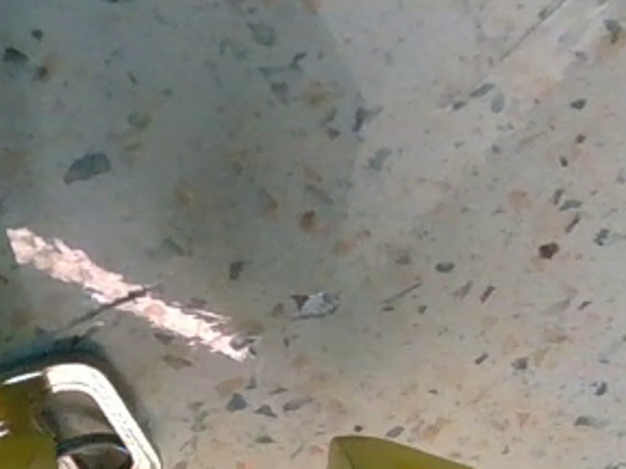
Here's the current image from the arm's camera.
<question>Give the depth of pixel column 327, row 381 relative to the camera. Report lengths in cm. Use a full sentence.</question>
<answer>Pixel column 327, row 381 sits 10.4cm from the camera.</answer>
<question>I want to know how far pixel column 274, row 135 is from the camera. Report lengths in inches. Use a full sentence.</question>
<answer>From where the picture was taken, pixel column 274, row 135 is about 3.2in away.</answer>
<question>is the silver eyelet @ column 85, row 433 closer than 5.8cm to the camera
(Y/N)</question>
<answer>N</answer>
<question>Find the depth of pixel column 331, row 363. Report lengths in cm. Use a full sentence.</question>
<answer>From the lens, pixel column 331, row 363 is about 10.2cm away.</answer>
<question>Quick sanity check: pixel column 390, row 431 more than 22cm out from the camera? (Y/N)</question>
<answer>N</answer>
